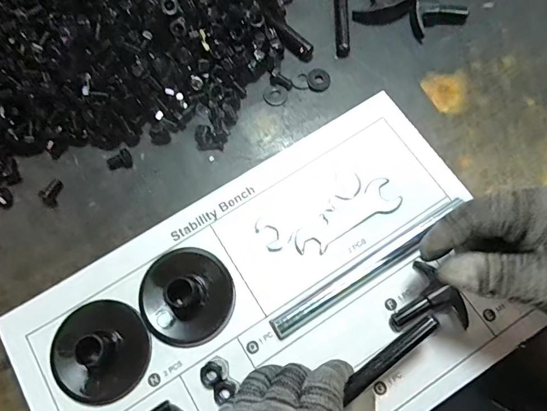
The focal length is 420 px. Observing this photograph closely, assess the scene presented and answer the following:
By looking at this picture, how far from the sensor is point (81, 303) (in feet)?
1.06

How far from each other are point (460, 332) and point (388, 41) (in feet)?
0.86

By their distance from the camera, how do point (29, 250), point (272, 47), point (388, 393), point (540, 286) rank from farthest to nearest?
point (272, 47)
point (29, 250)
point (388, 393)
point (540, 286)

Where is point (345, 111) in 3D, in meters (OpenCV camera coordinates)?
(0.065, -0.084, 0.378)

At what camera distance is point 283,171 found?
1.177 ft

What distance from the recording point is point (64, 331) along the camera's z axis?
315 millimetres

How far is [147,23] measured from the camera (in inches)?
13.57

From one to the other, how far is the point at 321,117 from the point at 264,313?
17.7 cm

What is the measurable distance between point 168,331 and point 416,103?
0.927 feet

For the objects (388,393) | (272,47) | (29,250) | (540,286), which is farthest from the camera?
(272,47)

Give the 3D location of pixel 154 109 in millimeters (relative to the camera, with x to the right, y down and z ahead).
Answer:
(-103, -83, 366)

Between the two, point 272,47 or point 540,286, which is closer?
point 540,286

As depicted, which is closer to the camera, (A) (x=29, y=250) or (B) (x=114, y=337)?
(B) (x=114, y=337)

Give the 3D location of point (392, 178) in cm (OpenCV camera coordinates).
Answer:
(10.0, -2.3, 35.5)

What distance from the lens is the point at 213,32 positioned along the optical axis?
364mm

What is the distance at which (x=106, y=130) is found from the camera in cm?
36.1

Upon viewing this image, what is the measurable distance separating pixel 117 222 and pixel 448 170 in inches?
11.07

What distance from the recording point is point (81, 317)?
318mm

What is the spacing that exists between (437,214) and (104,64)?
29.5 cm

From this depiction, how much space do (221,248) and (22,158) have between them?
7.70 inches

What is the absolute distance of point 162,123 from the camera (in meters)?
0.37

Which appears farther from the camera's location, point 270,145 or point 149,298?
point 270,145

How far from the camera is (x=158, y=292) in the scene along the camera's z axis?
1.072 feet
